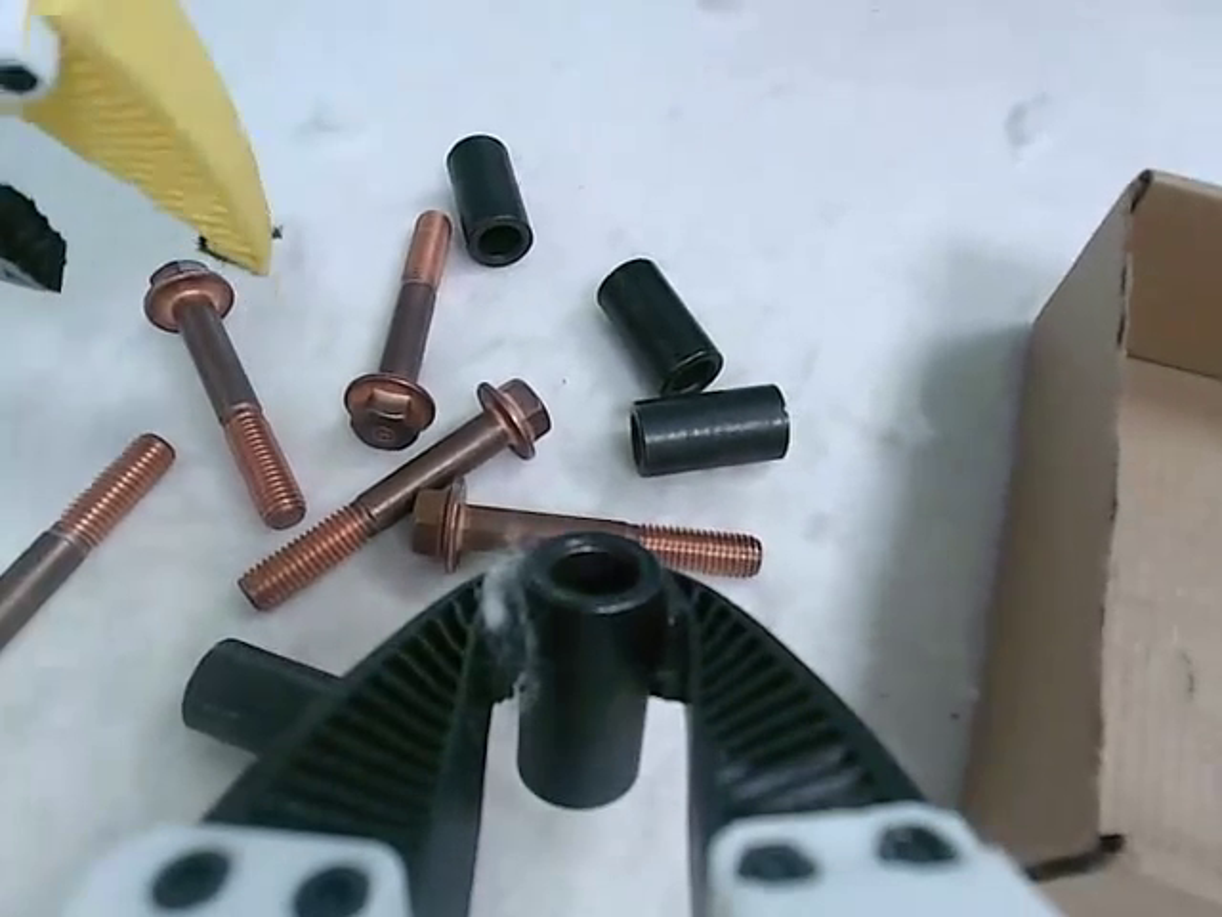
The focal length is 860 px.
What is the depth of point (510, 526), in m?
0.19
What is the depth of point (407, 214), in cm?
25.2
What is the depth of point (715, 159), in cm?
26.9
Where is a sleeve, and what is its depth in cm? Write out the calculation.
Pixel: (583, 669)
Edge pixels: (502, 692), (688, 640)
Apparent size = sqrt((688 - 502)^2 + (692 - 640)^2) = 193 px
Actual size ≈ 2.8 cm
Distance from the camera = focal length * actual size / apparent size = 860 * 2.8 / 193 = 12.5 cm
